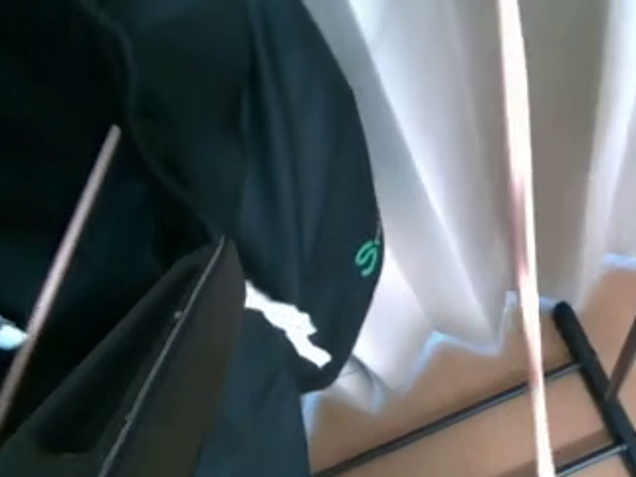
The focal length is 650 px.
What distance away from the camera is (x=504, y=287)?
114.0cm

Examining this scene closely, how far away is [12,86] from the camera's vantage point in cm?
27.7

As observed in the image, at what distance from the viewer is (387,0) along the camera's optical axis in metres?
0.495

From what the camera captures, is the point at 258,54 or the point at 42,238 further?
the point at 258,54

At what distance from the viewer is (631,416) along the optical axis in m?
1.066

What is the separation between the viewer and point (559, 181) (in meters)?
0.798

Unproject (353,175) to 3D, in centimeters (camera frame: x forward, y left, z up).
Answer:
(54.0, -3.3, 5.2)

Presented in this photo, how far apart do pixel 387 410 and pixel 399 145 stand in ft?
2.436

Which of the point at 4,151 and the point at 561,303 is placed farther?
the point at 561,303

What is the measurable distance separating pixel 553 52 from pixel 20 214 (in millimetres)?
488

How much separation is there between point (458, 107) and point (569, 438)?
726mm

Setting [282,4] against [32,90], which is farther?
[282,4]

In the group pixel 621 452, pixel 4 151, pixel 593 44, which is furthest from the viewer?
pixel 621 452

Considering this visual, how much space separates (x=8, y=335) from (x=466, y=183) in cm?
58.2

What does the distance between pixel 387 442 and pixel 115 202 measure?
3.229 ft

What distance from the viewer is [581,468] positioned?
105.6 centimetres

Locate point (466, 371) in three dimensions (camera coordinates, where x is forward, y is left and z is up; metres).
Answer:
(1.217, -0.292, -0.258)

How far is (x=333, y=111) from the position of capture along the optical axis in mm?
492

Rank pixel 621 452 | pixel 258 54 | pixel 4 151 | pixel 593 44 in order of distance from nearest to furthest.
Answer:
pixel 4 151, pixel 258 54, pixel 593 44, pixel 621 452

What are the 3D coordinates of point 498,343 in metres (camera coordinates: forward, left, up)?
(1.214, -0.355, -0.204)

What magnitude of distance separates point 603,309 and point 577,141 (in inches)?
23.26

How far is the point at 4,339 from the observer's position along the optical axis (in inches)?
10.95

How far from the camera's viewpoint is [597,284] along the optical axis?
1.199m
